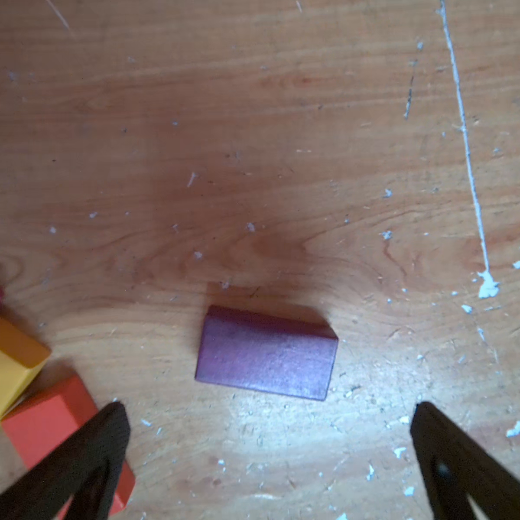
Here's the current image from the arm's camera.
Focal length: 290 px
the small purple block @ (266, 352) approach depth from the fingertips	0.032 m.
